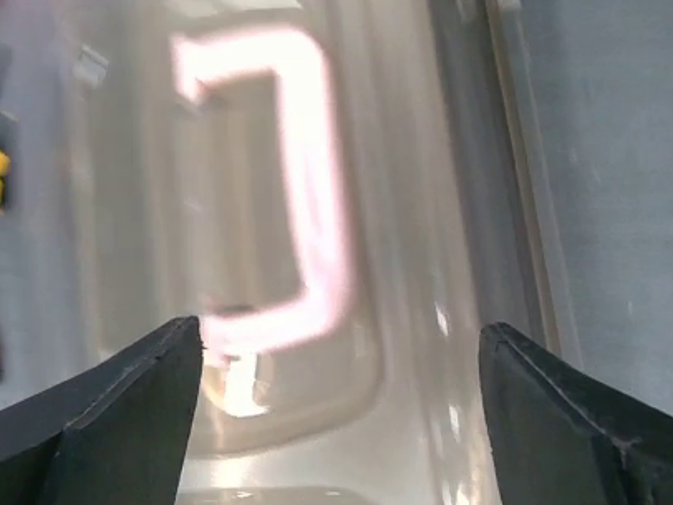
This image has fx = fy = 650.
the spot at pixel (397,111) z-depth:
8.5 inches
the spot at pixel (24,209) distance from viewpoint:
22.1 inches
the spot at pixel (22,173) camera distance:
22.3 inches
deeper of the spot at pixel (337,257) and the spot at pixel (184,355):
the spot at pixel (337,257)
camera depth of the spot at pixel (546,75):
15.8 inches
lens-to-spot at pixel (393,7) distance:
8.7 inches
